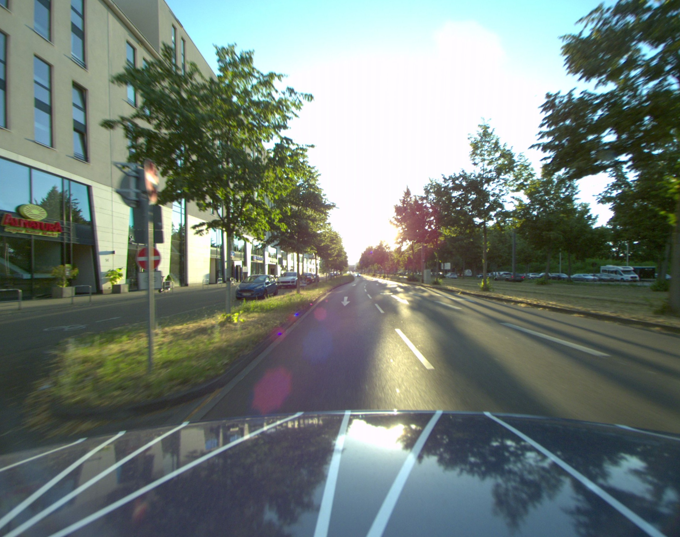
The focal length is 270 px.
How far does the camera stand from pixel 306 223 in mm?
15717

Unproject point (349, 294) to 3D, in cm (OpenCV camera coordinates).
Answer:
(77, 197, 2022)

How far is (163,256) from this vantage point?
24024 millimetres

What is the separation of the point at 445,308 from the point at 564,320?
13.6 feet

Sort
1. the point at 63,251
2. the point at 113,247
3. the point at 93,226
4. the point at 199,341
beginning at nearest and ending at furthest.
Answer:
the point at 199,341 < the point at 63,251 < the point at 93,226 < the point at 113,247

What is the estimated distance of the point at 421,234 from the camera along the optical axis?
26041mm

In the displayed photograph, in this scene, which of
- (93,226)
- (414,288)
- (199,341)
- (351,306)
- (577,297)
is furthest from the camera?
(414,288)

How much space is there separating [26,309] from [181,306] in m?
5.75

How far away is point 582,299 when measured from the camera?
13.5 metres

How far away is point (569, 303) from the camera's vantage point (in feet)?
35.9

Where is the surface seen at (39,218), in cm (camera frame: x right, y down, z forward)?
(-1566, -257, 1474)

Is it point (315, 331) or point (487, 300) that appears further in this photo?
point (487, 300)

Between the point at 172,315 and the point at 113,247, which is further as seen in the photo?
the point at 113,247

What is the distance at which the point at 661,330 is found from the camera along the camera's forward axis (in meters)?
6.06

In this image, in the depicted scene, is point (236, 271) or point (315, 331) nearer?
point (315, 331)

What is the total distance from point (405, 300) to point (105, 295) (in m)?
19.3

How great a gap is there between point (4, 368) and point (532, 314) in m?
13.8

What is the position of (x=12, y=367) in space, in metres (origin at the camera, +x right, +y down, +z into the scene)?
(-6.12, 1.87, 5.23)

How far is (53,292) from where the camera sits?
599 inches

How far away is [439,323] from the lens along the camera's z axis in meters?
8.32

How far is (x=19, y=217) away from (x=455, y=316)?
21.0 m

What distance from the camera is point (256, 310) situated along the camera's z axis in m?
10.4

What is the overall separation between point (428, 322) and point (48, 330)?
38.1 ft
